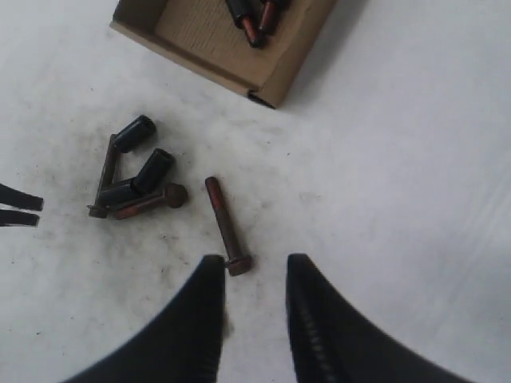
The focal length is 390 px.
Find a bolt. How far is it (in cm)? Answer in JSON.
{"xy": [238, 263], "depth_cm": 26.6}
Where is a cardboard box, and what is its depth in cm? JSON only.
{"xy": [194, 32], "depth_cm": 32.6}
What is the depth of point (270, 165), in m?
0.28
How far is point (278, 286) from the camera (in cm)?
26.6
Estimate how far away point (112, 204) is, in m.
0.33
